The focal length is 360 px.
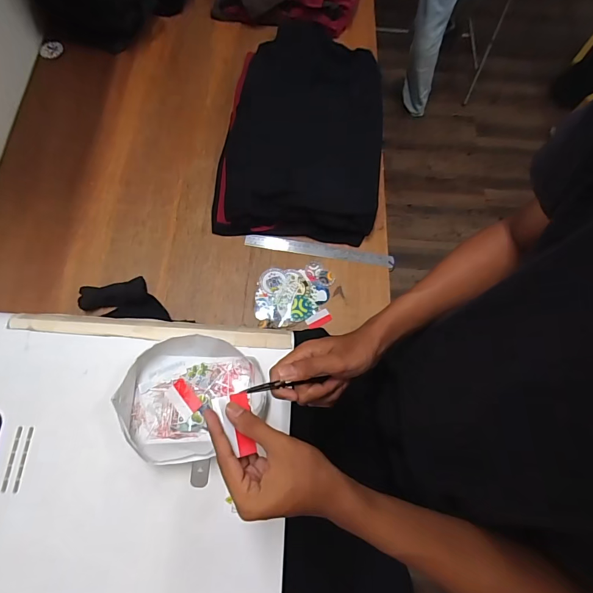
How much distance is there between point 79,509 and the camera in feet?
1.59

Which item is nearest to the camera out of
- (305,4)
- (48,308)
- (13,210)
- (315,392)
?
(315,392)

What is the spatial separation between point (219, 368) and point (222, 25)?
0.96 metres

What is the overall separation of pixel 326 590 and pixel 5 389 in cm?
60.0

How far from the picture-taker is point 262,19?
0.99 meters

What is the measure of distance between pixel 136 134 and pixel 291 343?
67.2cm

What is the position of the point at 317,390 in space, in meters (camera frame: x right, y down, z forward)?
(0.023, 0.104, 0.405)

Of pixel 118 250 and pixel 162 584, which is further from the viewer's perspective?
pixel 118 250

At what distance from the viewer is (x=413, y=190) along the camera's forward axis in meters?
1.77

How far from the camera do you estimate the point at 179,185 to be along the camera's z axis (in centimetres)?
82.4

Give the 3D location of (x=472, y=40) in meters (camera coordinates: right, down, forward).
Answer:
(0.995, -1.446, 2.052)

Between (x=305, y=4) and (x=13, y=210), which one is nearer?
(x=13, y=210)

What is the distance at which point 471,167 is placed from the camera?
72.04 inches

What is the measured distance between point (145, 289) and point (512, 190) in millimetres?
1776

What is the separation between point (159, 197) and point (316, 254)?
15.04 inches

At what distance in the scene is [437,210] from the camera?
68.90 inches

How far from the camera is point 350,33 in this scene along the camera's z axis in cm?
98.3

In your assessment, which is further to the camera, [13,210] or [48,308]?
[13,210]

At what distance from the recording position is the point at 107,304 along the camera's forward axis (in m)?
0.73

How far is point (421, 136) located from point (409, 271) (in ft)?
2.51

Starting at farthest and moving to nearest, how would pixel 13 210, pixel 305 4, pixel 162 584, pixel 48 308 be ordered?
pixel 305 4 → pixel 13 210 → pixel 48 308 → pixel 162 584

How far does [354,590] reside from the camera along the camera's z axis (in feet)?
2.05

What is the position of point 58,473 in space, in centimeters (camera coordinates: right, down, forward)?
(-32.4, 24.2, 49.5)
